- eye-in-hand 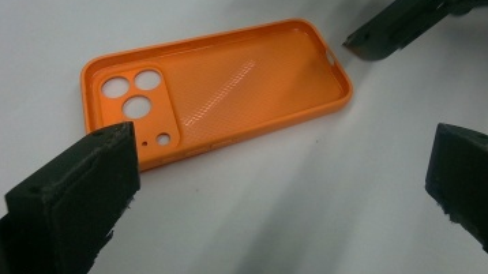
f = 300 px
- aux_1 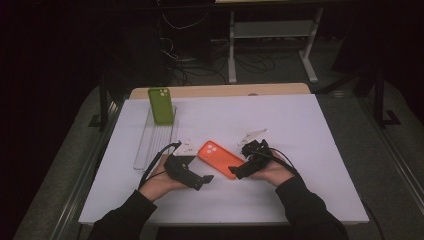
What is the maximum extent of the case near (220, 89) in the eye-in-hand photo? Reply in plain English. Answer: I'd put the case near (220, 89) in the eye-in-hand photo at 15.9 cm.
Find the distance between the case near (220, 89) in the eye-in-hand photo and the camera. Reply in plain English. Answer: It's 18.7 cm away.
